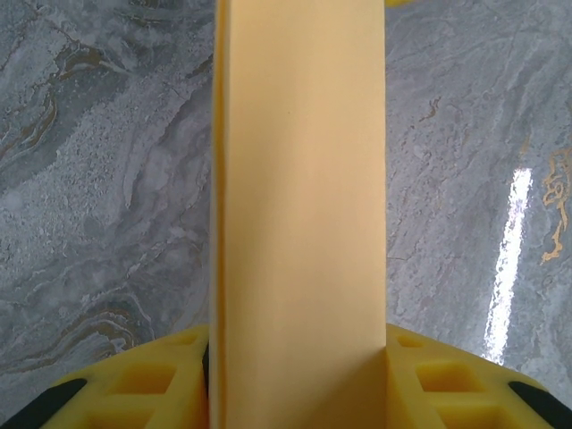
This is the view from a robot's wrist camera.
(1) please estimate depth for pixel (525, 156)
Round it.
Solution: 17 cm
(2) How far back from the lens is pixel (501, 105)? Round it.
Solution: 17 cm
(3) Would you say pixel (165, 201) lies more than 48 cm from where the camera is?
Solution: No
